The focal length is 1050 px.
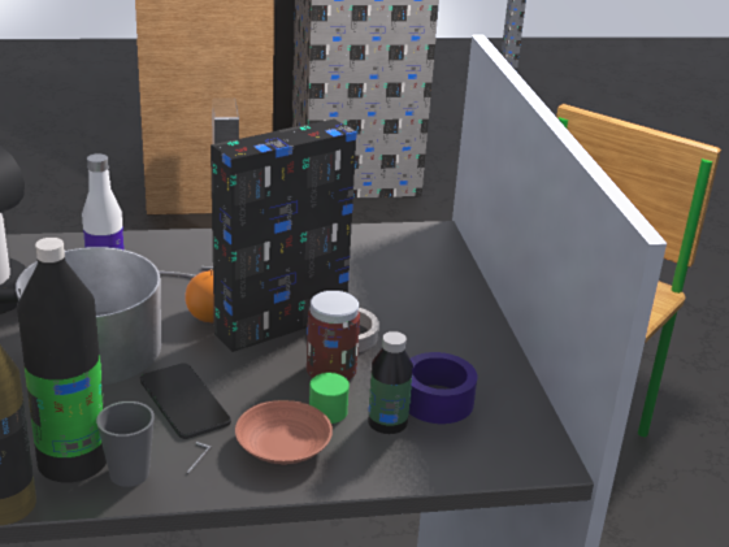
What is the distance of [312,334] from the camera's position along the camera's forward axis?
1464 millimetres

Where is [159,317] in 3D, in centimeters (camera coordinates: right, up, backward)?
(-29.7, -6.4, -151.2)

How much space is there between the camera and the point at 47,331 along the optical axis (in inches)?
46.34

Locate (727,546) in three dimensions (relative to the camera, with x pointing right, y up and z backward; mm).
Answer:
(873, -658, -2544)

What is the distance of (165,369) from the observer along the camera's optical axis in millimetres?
1491

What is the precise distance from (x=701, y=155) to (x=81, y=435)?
175.7 cm

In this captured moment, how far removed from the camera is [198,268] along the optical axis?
5.789 feet

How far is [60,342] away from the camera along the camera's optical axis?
1.186 metres

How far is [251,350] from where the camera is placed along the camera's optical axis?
156.1 cm

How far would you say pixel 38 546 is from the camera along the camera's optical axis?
241.0cm

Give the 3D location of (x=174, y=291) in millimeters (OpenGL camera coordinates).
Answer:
(-308, -30, -1695)

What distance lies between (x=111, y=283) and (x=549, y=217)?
66.5 cm

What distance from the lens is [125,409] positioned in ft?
4.245

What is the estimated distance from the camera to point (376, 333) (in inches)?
62.37
